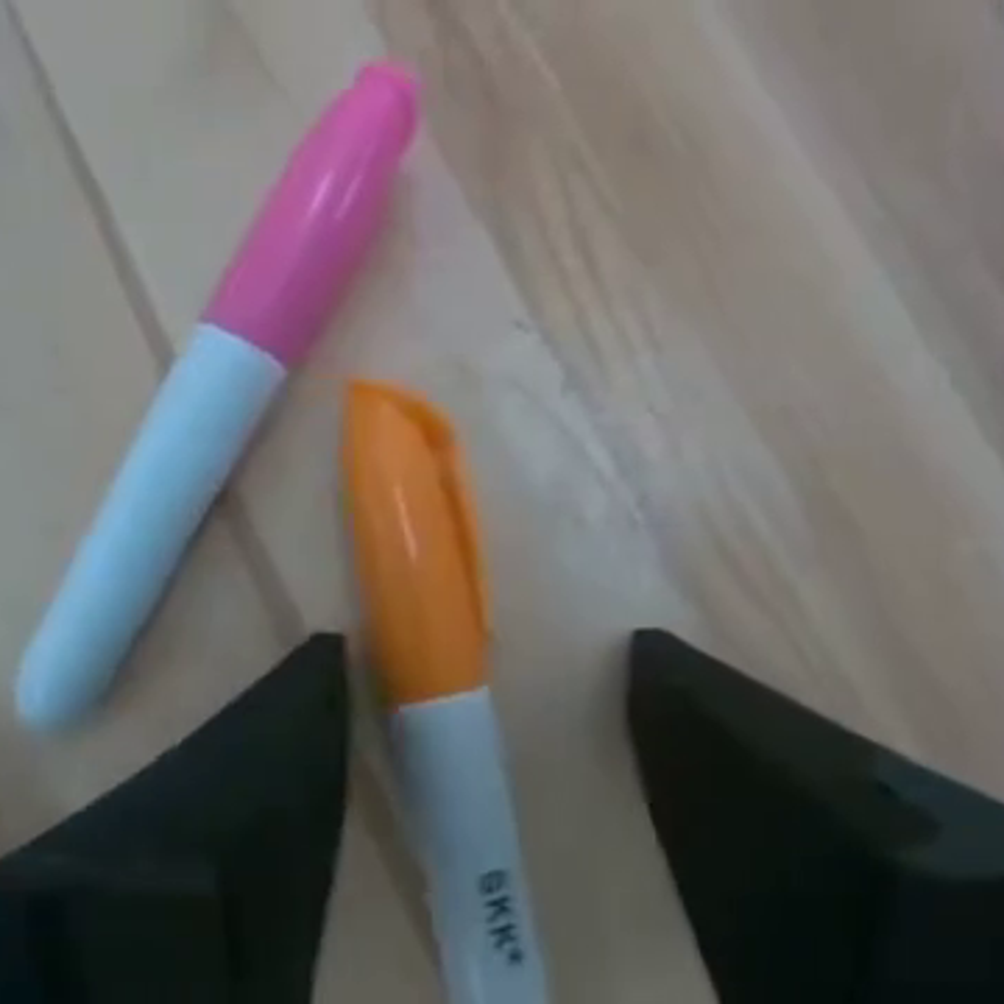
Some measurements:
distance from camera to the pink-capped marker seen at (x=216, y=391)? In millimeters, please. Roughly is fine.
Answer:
93 mm
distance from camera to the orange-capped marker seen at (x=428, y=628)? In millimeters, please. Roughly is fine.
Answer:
90 mm
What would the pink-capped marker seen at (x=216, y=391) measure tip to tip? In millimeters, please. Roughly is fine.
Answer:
79 mm
